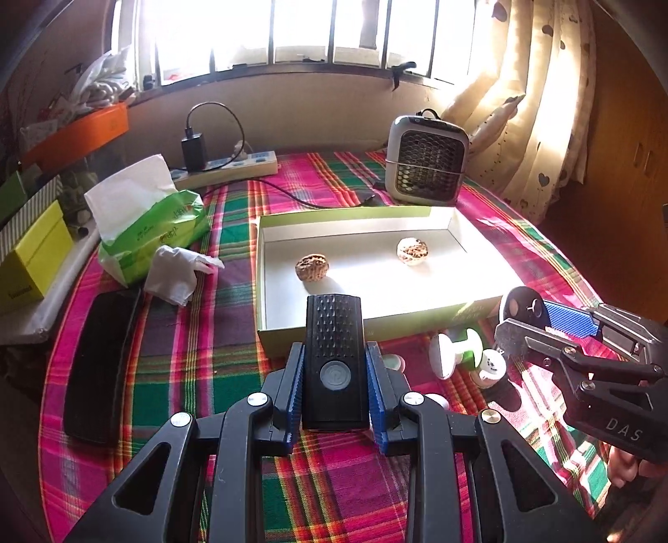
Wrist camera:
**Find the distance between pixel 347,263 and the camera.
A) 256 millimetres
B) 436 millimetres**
A

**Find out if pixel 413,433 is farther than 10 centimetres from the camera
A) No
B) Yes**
A

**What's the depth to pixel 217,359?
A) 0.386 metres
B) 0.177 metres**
B

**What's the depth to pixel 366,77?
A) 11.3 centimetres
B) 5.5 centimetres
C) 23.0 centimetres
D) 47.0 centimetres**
D

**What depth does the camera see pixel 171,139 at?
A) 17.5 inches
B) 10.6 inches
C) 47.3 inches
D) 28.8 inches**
A

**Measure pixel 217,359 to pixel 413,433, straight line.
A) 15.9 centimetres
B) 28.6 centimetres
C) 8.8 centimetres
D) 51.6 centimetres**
A

